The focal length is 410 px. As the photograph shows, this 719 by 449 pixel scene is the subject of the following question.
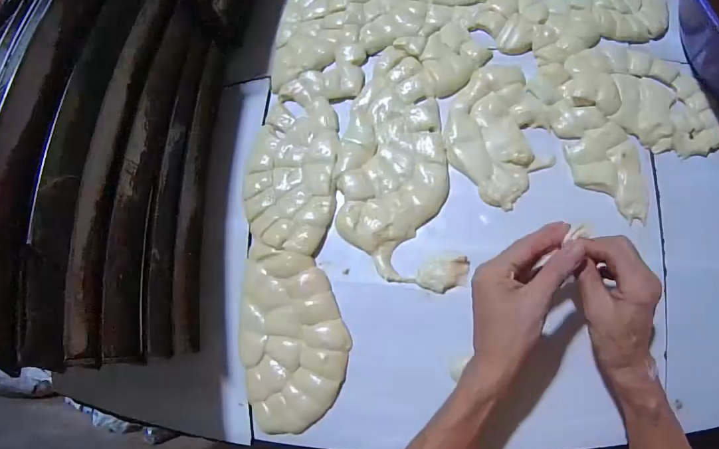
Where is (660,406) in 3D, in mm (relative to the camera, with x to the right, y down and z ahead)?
(254, 159, 257)

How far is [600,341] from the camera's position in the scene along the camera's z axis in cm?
28.6

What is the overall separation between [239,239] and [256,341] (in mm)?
127

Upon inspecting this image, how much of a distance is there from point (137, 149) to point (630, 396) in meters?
0.565

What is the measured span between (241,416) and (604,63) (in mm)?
642

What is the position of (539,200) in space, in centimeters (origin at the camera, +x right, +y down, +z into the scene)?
(20.0, -2.9, 42.7)

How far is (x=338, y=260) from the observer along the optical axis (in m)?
0.468

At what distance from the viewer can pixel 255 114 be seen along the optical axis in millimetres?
545

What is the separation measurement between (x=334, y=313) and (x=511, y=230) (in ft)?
0.712

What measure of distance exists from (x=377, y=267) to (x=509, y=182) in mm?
173

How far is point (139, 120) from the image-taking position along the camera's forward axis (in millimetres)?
419

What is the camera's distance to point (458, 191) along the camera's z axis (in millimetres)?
449

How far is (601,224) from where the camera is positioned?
40.3 cm

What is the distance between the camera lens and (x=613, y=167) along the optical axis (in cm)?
39.4

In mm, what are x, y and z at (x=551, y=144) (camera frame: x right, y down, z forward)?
(218, -97, 431)

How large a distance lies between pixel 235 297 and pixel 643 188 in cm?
50.6

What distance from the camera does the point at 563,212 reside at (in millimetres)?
418

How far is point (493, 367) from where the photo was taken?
0.291 metres
